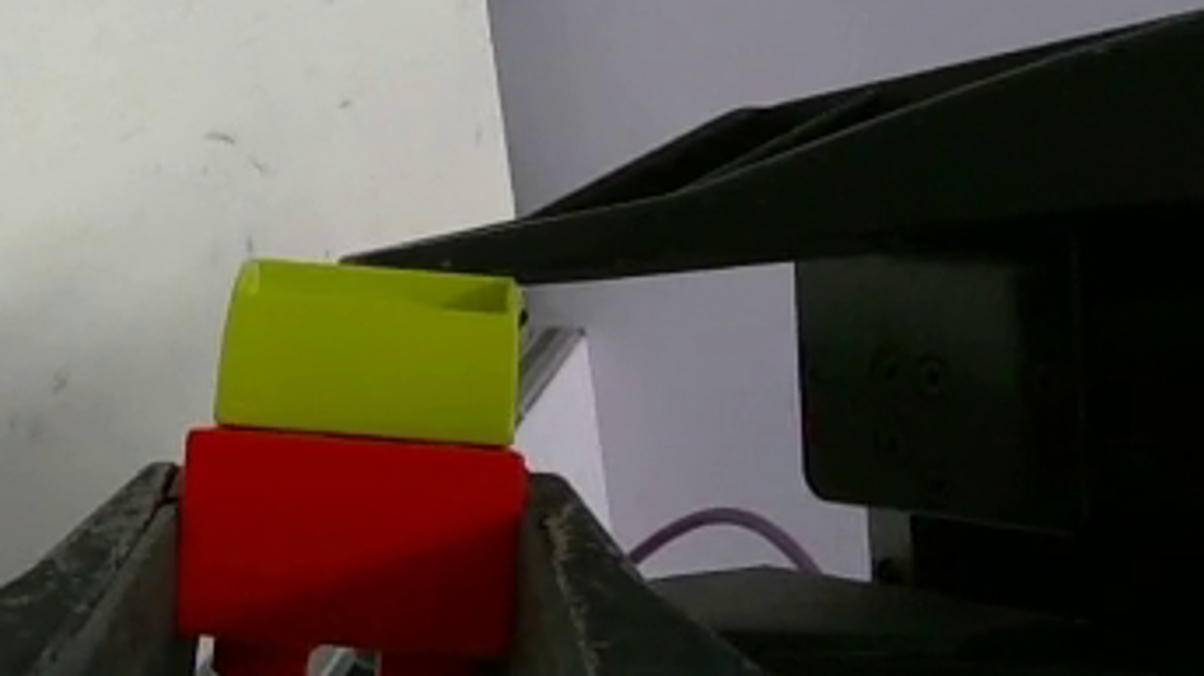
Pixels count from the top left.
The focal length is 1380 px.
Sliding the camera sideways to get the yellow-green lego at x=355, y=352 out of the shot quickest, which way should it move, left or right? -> right
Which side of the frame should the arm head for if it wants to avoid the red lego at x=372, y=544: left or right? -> right
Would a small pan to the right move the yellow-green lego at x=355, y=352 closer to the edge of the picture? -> yes
